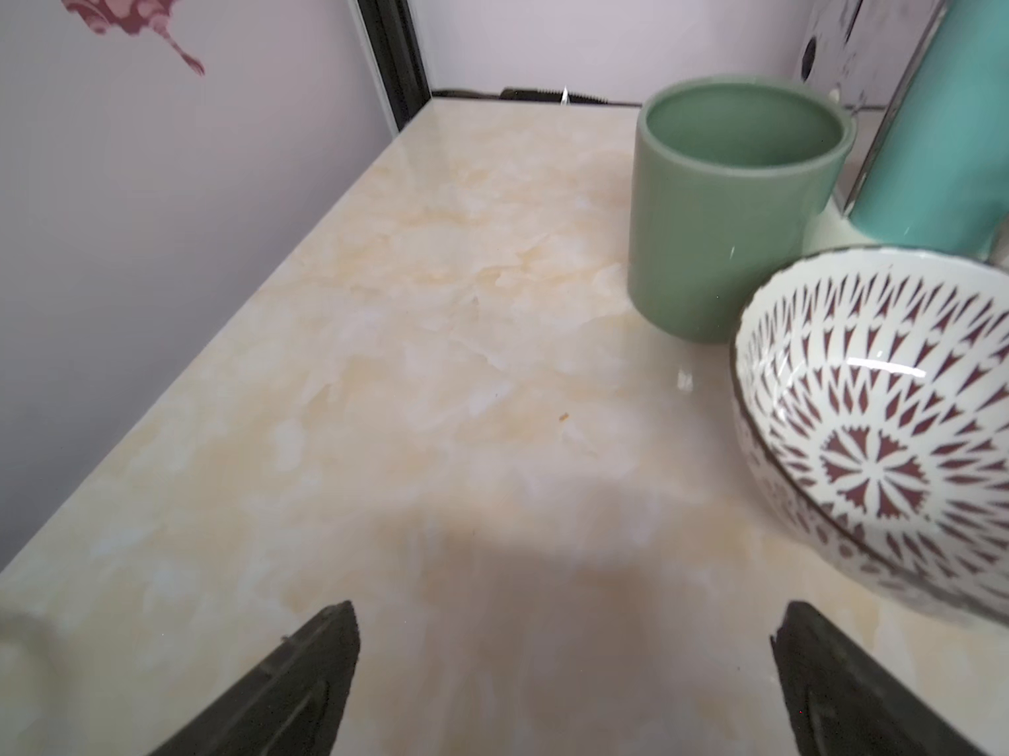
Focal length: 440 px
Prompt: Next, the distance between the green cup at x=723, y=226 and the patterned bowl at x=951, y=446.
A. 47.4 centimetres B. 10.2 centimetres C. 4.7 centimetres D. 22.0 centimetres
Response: B

